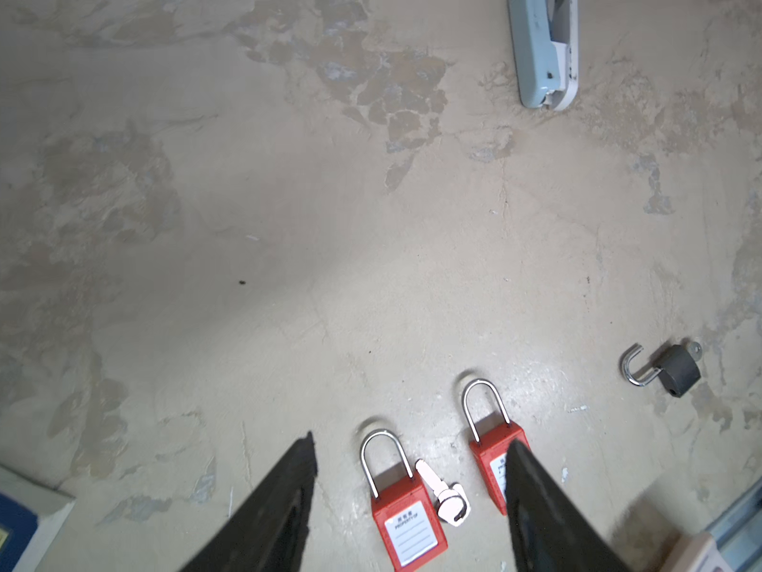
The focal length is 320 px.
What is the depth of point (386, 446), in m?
0.236
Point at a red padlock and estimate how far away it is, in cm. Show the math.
Location: (490, 447)
Opposite edges: (472, 454), (523, 433)
Span in pixels = sqrt((523 - 472)**2 + (454 - 433)**2) = 55 px
Actual span ~ 4.0 cm
Distance = focal length * actual span / span in pixels = 320 * 4.0 / 55 = 23.3 cm
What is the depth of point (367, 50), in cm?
26.1
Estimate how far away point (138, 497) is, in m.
0.206
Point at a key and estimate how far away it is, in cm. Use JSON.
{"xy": [455, 507], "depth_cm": 23.8}
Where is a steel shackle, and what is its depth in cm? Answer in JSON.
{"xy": [378, 432], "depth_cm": 22.6}
